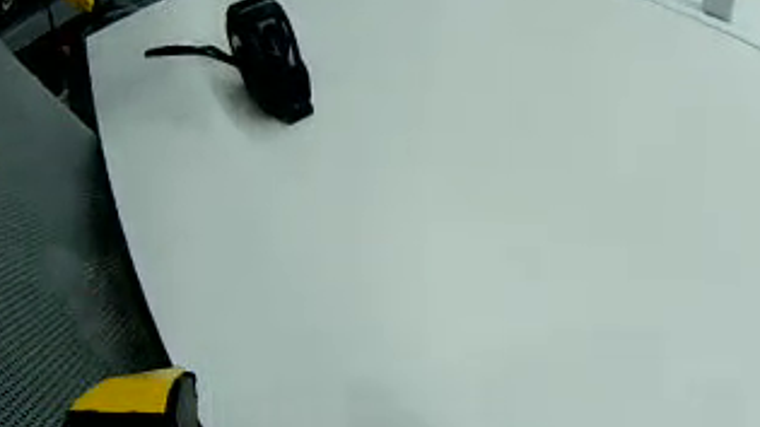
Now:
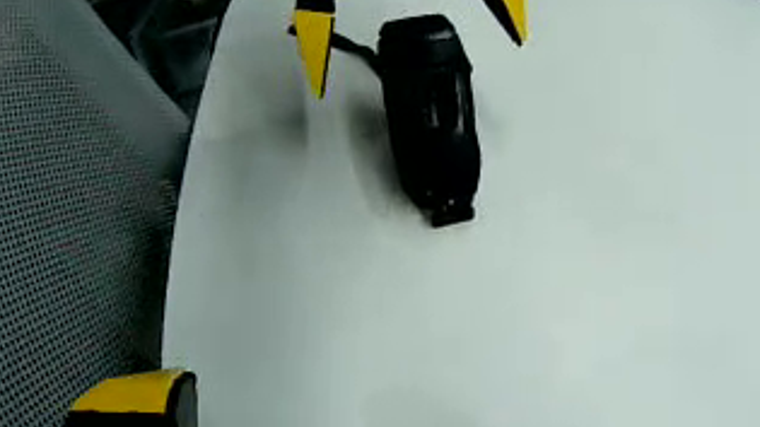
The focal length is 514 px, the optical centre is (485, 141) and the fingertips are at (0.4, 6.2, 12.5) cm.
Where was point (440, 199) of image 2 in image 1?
[291, 105]
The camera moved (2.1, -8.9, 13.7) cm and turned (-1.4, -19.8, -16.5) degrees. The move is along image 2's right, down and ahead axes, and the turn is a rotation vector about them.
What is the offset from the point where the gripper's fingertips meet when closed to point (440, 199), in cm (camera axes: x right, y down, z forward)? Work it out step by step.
Same point in image 1: (291, 105)
Lens distortion: small
With the camera's turn undone = (291, 105) rotated by (1.4, 19.8, 16.5) degrees = (493, 69)
Parallax in y = 69 - 199 = -130 px
Pixels from centre = 69 - 141 = -72 px
Depth = (focal length · move down - pixels from centre · move ahead) / parallax = (514 · (-8.9) - (-72) · 13.7) / (-130) = (-4574.6 - (-986.4)) / (-130) = -3588.2 / (-130) = 27.6 cm
Right of the camera = (x - centre x) · depth / focal length = (440 - 485) · 27.6 / 514 = -2.4 cm
Down from the camera = (y - centre y) · depth / focal length = (199 - 141) · 27.6 / 514 = 3.1 cm
From the fingertips = (right, down, depth) - fingertips = (-2.4, 3.1, 27.6) - (0.4, 6.2, 12.5) = (-2.8, -3.1, 15.1) cm
Between the fingers? no
